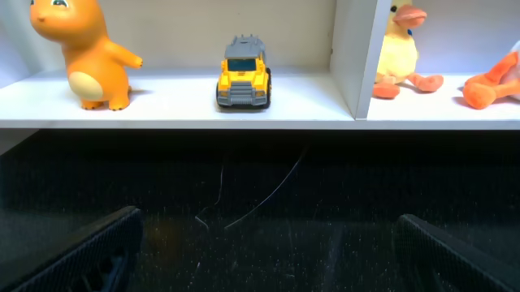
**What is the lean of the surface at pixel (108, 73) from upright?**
7 deg

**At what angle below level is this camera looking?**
35 deg

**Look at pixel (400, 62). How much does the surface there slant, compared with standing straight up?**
21 deg

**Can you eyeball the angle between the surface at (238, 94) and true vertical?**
12 deg

